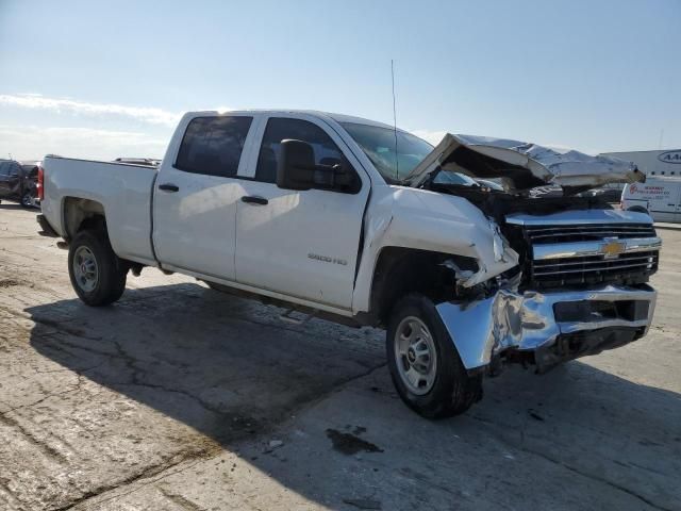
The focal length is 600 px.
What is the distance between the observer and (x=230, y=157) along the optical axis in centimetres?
530

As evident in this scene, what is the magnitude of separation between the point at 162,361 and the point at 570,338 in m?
3.16

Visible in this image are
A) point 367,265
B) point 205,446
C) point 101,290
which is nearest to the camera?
point 205,446

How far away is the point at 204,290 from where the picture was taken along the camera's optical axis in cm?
776

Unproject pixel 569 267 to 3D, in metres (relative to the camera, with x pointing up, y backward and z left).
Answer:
(-0.08, -3.76, -1.44)

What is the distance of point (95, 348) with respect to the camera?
5.15m

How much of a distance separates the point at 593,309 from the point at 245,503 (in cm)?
245

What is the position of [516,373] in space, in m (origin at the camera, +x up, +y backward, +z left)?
(-0.98, -4.97, -1.47)

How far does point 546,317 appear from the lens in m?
3.58

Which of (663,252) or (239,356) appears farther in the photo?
(663,252)

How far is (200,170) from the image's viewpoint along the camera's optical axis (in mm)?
5500

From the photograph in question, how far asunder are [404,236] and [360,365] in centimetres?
155

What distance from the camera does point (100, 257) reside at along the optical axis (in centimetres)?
641

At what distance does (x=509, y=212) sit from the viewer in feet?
12.3

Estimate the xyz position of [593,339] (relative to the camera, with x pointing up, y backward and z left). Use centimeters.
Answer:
(-52, -375, -159)

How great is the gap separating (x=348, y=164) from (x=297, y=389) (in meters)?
1.70

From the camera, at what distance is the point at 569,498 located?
3020 mm

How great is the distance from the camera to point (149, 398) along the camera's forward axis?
13.5 feet

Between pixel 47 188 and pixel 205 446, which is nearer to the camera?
pixel 205 446

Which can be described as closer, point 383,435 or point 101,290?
point 383,435

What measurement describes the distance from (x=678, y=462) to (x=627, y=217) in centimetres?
163

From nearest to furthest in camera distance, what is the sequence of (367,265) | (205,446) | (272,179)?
(205,446) < (367,265) < (272,179)

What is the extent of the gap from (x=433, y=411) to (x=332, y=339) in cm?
210
